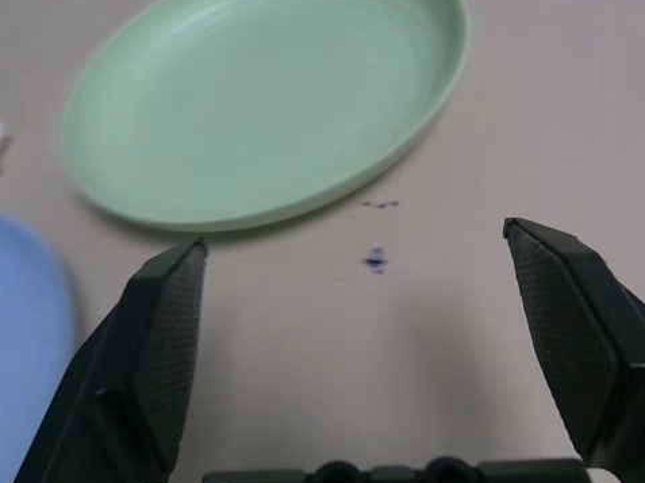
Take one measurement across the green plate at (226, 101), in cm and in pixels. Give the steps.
Actual size ≈ 18.7 cm
Endpoints: (64, 156), (467, 22)
Size in the image = √((467 - 64)² + (156 - 22)²) = 425 px
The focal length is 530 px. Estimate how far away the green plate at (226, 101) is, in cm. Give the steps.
Depth = focal length · actual size / size in the image = 530 · 18.7 / 425 = 23.3 cm
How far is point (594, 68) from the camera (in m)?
0.224
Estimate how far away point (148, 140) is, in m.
0.254
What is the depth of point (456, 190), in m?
0.201
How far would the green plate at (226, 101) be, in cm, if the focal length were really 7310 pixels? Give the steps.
Depth = focal length · actual size / size in the image = 7310 · 18.7 / 425 = 321.6 cm
